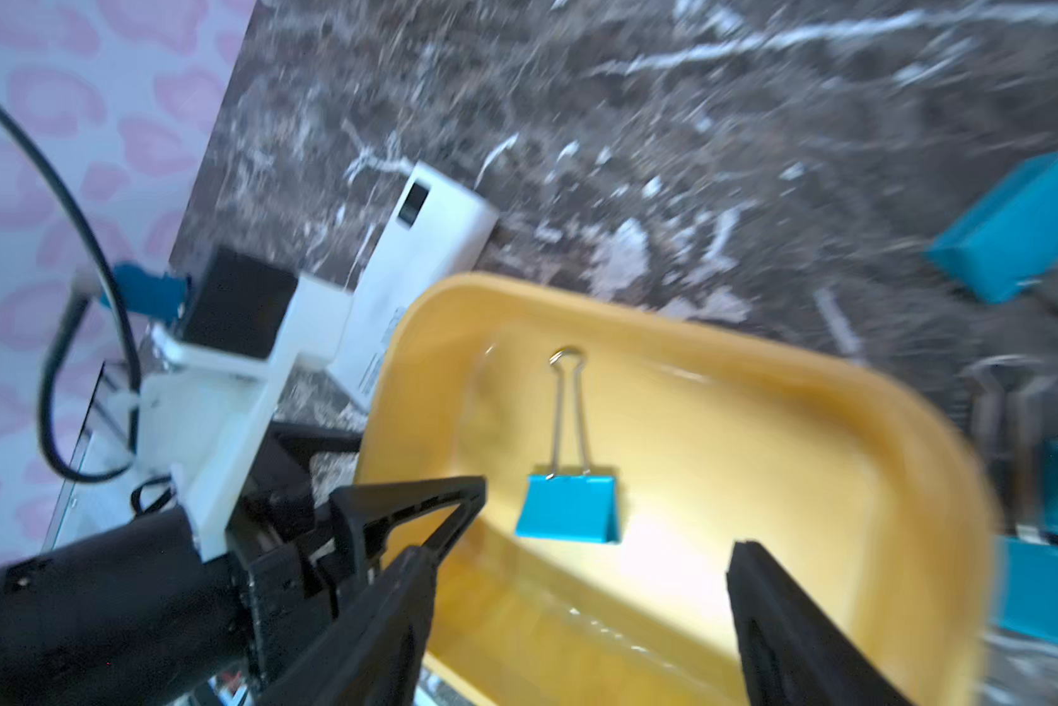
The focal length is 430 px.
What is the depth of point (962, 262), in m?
0.170
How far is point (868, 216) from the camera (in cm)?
20.0
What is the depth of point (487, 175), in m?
0.292
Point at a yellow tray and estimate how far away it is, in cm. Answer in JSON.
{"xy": [751, 439], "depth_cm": 20.6}
